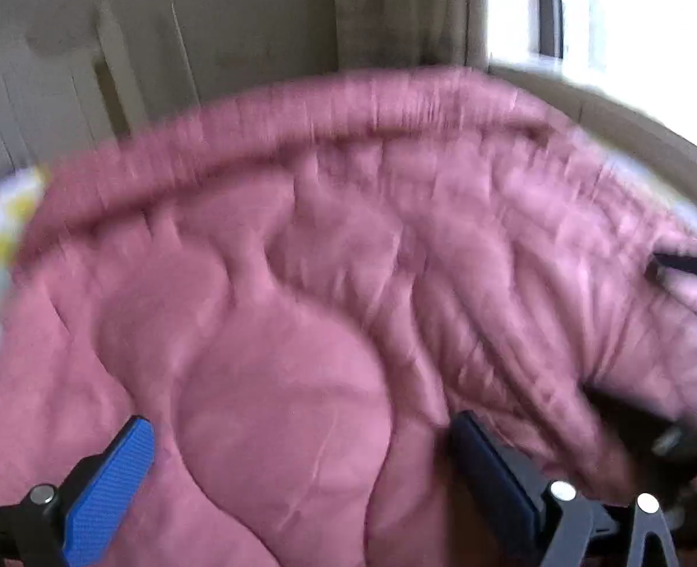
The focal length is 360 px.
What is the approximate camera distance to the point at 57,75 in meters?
0.857

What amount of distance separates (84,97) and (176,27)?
439 mm

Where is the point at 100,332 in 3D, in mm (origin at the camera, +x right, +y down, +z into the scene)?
(-120, 22, 145)

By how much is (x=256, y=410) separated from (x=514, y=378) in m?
0.089

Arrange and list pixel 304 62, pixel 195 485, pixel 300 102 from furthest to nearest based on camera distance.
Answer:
1. pixel 304 62
2. pixel 300 102
3. pixel 195 485

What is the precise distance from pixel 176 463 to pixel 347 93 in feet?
0.806

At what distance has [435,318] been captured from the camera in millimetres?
134

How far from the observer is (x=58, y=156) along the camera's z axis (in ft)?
3.402

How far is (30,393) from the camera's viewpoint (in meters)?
0.114

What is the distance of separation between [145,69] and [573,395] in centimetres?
149.8

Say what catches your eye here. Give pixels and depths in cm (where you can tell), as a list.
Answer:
- large pink quilted coat (315, 308): 14.6 cm
- curtain (396, 0)

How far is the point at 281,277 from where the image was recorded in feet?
0.524

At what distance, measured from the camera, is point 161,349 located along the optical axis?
5.19 inches

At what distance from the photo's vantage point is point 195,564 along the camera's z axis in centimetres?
7.3

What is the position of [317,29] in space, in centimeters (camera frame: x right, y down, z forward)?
(-8.6, -101.3, 117.0)

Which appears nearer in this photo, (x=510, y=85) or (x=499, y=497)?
(x=499, y=497)

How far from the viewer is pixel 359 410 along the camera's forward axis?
0.367 ft

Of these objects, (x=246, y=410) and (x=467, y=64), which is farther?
(x=467, y=64)
